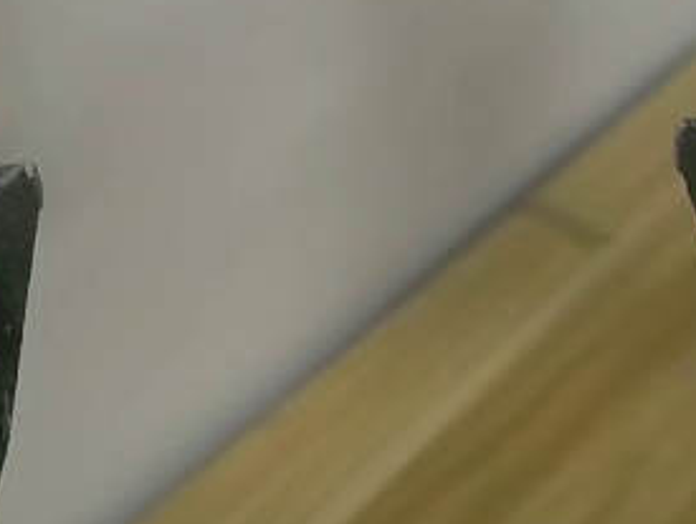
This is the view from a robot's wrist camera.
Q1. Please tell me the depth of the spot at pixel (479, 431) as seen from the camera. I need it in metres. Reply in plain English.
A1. The spot at pixel (479, 431) sits 0.407 m from the camera.

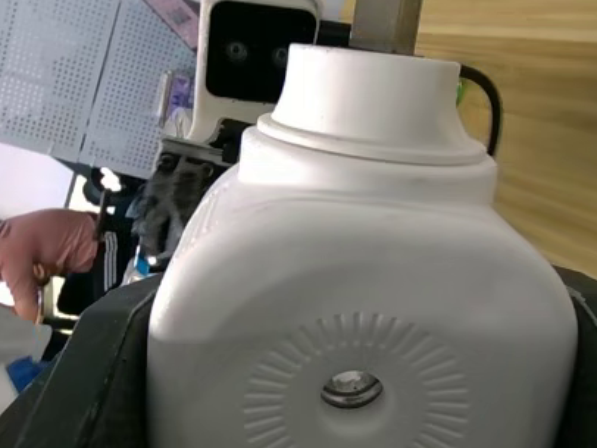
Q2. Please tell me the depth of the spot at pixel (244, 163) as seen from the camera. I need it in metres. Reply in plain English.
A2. The spot at pixel (244, 163) sits 0.086 m from the camera.

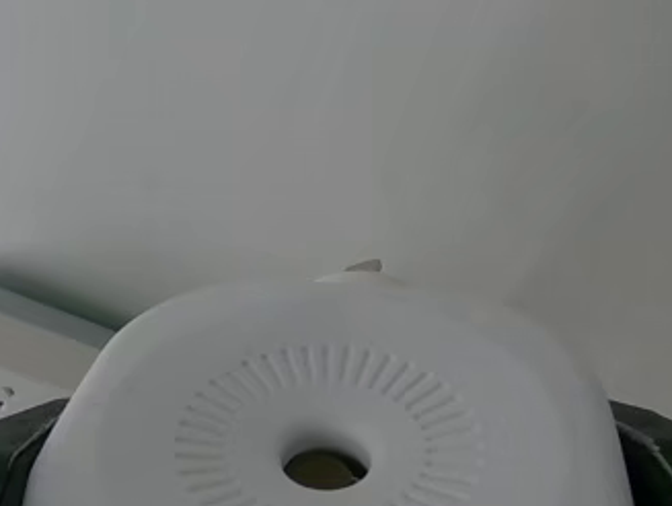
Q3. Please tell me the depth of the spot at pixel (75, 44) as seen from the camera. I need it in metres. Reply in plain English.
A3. The spot at pixel (75, 44) sits 0.202 m from the camera.

